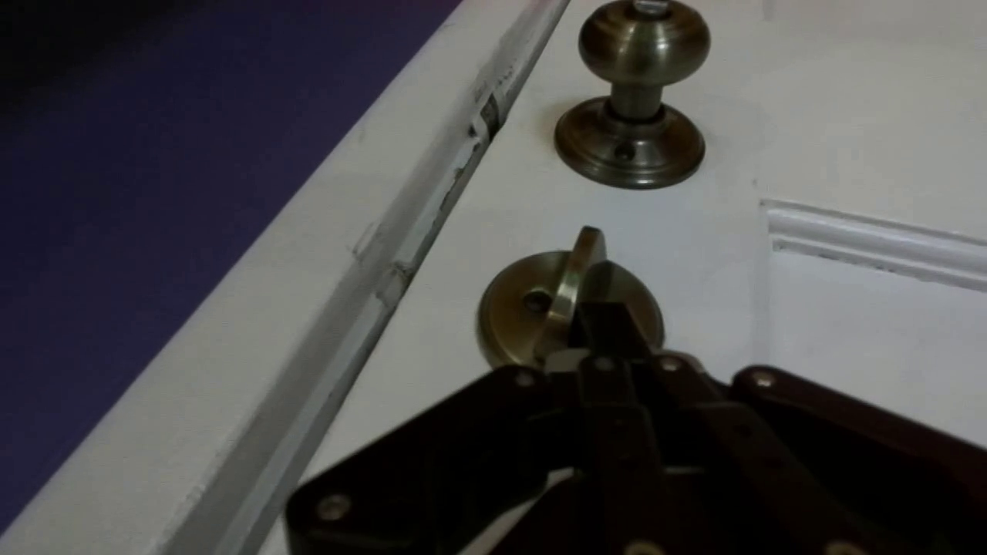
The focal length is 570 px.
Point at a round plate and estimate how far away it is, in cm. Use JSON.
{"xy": [642, 155], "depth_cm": 24.7}
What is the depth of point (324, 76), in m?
0.302
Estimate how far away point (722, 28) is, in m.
0.351
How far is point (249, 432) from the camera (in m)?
0.150
